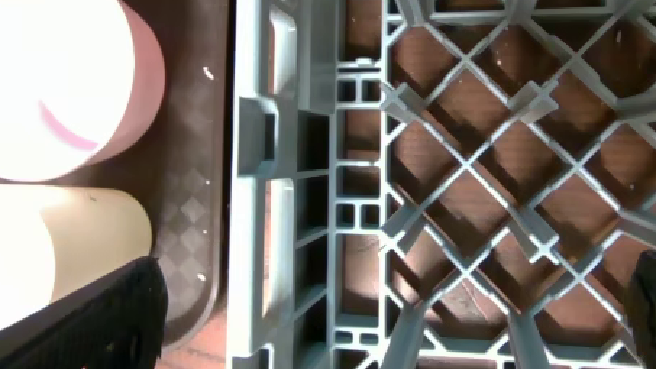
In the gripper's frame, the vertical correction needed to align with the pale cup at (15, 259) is 7cm down.
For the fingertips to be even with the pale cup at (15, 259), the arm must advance 9cm.
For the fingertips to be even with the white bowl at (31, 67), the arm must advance 20cm.
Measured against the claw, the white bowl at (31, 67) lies left.
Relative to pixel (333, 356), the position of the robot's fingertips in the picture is higher.
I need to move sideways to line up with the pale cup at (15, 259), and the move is 16cm to the left.
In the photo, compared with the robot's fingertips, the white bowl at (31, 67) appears higher.
